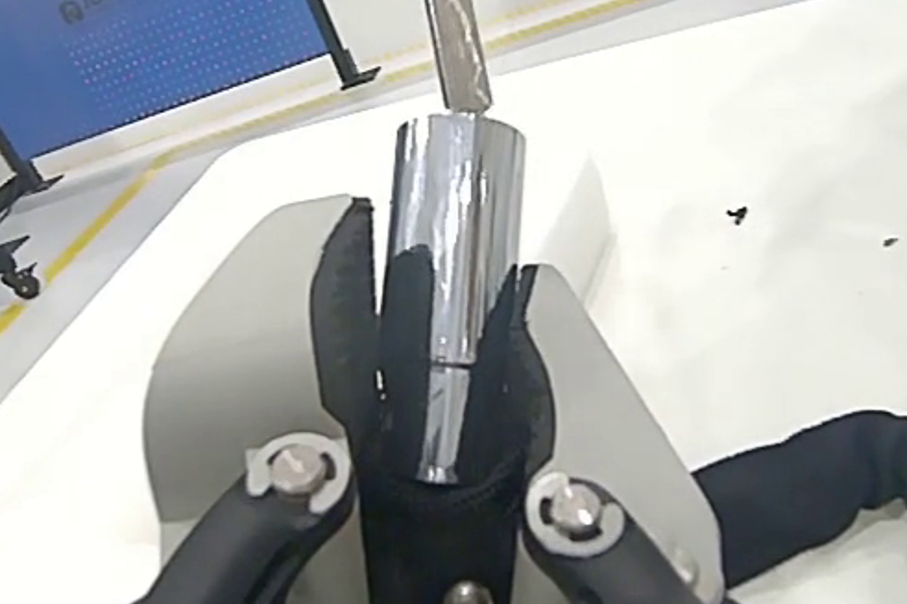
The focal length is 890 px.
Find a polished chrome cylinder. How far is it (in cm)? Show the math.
Position in the image: (459, 161)
Opposite edges: (432, 483), (464, 113)
Size in the image = sqrt((464 - 432)^2 + (483 - 113)^2) = 371 px
Real size: about 5.1 cm
Depth = focal length * real size / size in the image = 890 * 5.1 / 371 = 12.2 cm
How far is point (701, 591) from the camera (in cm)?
8.1
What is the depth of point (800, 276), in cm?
37.1
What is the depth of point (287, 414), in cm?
9.4
